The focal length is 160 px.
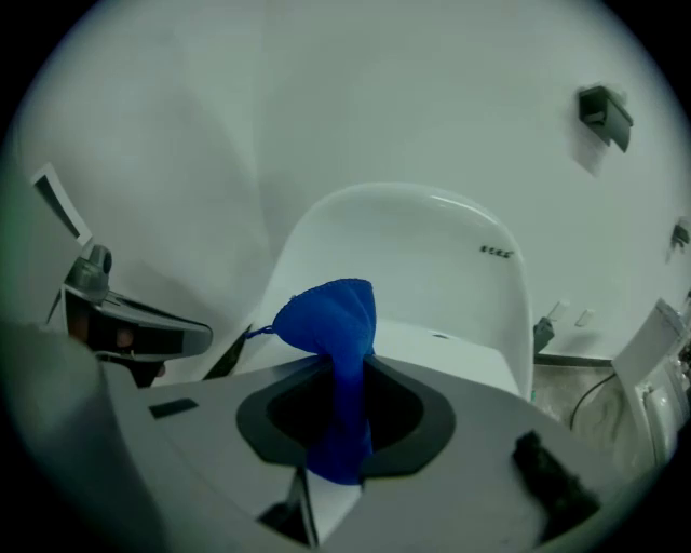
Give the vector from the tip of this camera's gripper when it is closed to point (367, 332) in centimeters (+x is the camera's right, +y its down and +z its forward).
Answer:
(2.0, -1.4, 0.2)

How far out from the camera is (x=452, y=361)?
0.168 metres

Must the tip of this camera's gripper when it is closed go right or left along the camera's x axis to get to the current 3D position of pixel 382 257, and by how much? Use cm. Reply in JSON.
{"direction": "right", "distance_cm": 5.6}

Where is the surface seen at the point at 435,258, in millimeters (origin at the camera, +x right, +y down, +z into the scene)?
(122, -23, 210)

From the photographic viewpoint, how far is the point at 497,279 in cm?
18.4

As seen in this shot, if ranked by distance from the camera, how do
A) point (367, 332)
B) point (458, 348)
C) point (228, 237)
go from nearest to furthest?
point (367, 332)
point (458, 348)
point (228, 237)

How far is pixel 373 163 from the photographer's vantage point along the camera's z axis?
39.9 centimetres

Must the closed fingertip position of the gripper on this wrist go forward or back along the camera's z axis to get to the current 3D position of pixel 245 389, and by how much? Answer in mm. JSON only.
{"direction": "back", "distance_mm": 54}

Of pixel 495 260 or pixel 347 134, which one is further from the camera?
pixel 347 134

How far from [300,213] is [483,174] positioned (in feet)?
1.893

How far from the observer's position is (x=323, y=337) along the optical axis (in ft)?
0.350

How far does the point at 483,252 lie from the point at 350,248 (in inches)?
7.49

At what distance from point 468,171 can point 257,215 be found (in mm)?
716

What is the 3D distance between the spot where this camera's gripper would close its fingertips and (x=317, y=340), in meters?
0.016

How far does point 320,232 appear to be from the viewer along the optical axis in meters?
0.227

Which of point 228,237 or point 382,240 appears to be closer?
point 382,240

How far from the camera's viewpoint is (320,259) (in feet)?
0.773

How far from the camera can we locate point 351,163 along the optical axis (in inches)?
16.32

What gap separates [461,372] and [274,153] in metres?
0.724

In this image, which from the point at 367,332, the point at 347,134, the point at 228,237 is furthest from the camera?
the point at 228,237

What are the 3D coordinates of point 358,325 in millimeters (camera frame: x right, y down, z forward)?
(7, 34, 108)

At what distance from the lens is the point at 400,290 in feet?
0.759

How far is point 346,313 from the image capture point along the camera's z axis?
11.2 centimetres

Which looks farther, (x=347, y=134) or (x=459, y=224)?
(x=347, y=134)

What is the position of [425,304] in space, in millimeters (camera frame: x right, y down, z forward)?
(115, 43, 226)

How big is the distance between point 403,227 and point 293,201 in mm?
464

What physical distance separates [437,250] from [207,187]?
60.4 centimetres
